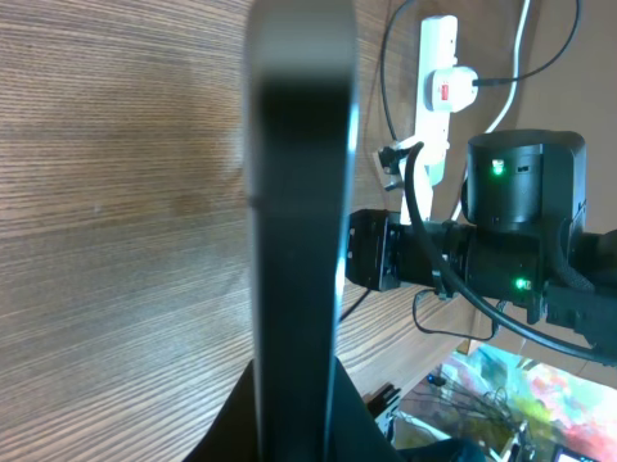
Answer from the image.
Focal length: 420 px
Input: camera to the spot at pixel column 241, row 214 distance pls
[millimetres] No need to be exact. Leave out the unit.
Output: 349
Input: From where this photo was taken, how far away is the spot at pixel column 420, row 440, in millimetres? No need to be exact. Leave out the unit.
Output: 2396
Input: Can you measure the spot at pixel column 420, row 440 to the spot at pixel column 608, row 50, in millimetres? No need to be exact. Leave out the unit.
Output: 2250
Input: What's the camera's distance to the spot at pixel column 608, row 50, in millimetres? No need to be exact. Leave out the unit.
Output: 746
